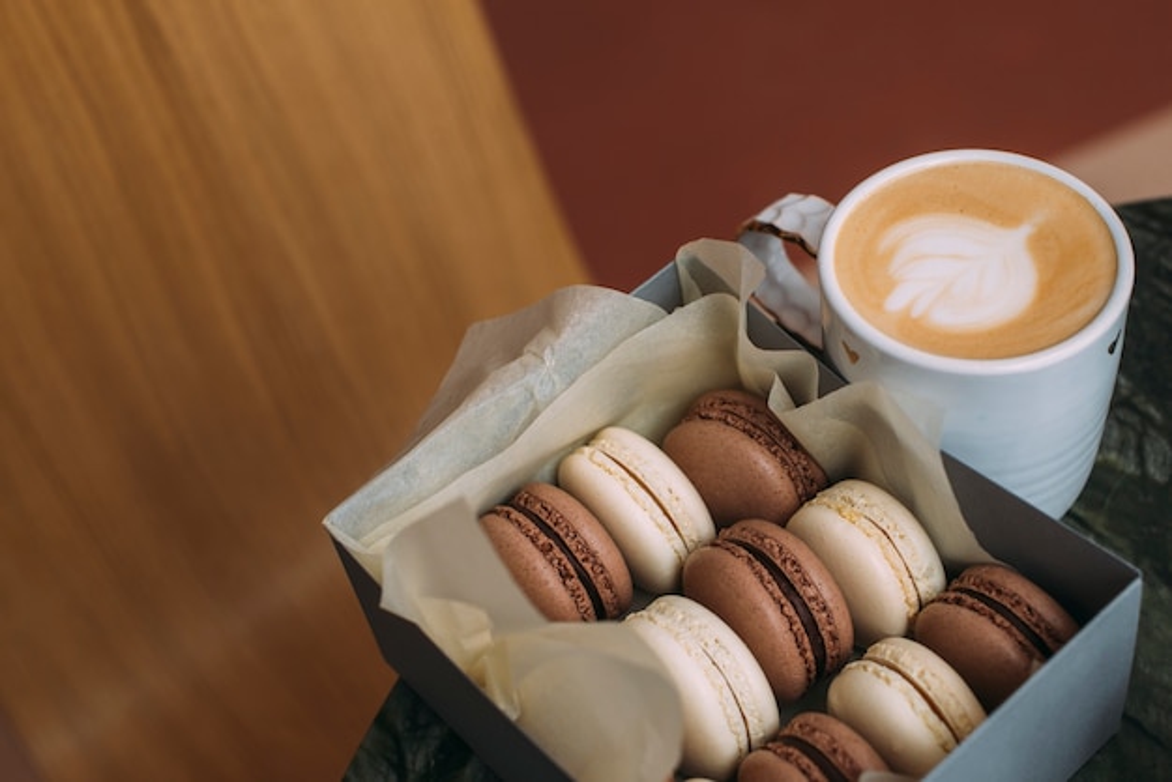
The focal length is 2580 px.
[request] The cream colored macaron at [905, 704] — how wide is it in reality?
[reply] ~3.7cm
[request] The white ceramic cup at [966, 393] width?
[reply] ~7.7cm
[request] What's the real length of the macaron at [774, 603], longest dimension?
[reply] ~4.8cm
[request] How far back from the lens is the cream colored macaron at [905, 704]?
[reply] ~66.0cm
[request] wondering how long the white macaron at [871, 556] is
[reply] ~4.2cm
